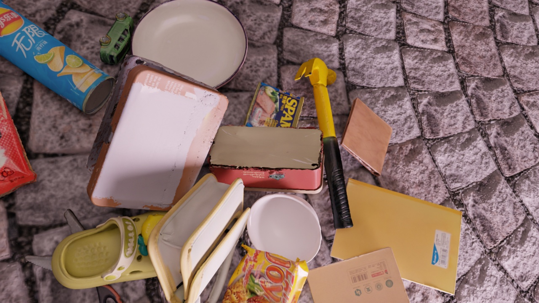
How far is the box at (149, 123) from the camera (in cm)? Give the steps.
Opposite edges: (165, 66), (112, 207)
Physical size parallel to the image plane ≈ 19.7 cm
Size in pixels = √((165 - 112)² + (207 - 66)²) = 151 px
Focal length ≈ 390 px
Depth = focal length · physical size / size in pixels = 390 · 19.7 / 151 = 50.9 cm
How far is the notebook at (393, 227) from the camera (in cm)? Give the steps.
Opposite edges: (336, 229), (457, 266)
Physical size parallel to the image plane ≈ 21.5 cm
Size in pixels = √((457 - 336)² + (266 - 229)²) = 127 px
Depth = focal length · physical size / size in pixels = 390 · 21.5 / 127 = 66.0 cm
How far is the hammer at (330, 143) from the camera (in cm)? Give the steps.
Opposite edges: (308, 60), (352, 225)
Physical size parallel to the image plane ≈ 29.3 cm
Size in pixels = √((352 - 308)² + (225 - 60)²) = 171 px
Depth = focal length · physical size / size in pixels = 390 · 29.3 / 171 = 66.8 cm
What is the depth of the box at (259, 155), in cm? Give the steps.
Opposite edges: (208, 158), (323, 163)
Physical size parallel to the image plane ≈ 17.4 cm
Size in pixels = √((323 - 208)² + (163 - 158)²) = 115 px
Depth = focal length · physical size / size in pixels = 390 · 17.4 / 115 = 59.0 cm
